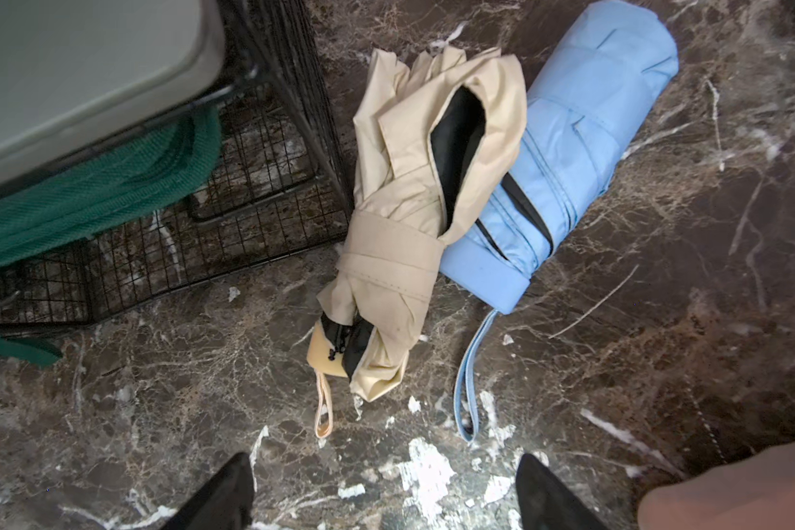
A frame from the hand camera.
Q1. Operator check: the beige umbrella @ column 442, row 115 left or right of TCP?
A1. right

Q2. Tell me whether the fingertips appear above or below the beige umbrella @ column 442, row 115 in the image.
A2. below

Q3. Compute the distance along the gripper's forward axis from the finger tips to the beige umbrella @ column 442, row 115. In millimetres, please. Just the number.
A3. 96

